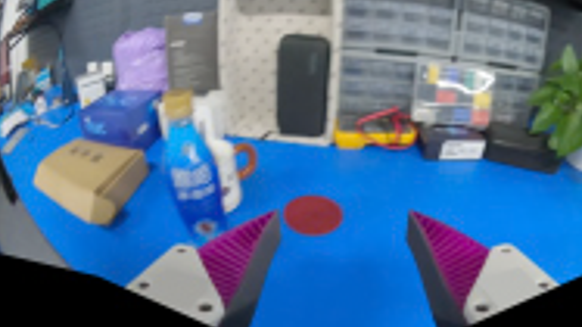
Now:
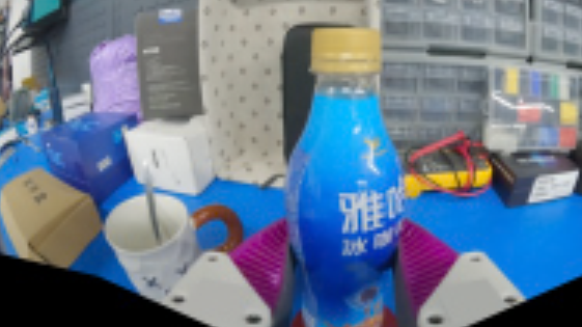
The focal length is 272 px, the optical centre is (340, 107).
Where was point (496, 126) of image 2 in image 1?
[419, 104]
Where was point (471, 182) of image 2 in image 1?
[397, 140]
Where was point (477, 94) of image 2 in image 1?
[409, 82]
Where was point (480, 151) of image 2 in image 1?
[408, 121]
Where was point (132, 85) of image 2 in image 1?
[156, 68]
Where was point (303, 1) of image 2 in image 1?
[290, 14]
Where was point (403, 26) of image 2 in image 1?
[358, 33]
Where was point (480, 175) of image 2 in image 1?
[405, 137]
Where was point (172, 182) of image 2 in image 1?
hidden
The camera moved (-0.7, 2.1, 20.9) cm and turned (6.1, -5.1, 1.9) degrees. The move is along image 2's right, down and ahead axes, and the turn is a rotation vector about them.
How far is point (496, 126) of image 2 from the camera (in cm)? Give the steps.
In image 1: (419, 104)
Lens distortion: too large to triangulate
Estimated depth ≈ 36.9 cm
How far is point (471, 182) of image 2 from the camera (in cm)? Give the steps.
In image 1: (397, 140)
Lens distortion: too large to triangulate
Estimated depth ≈ 33.8 cm
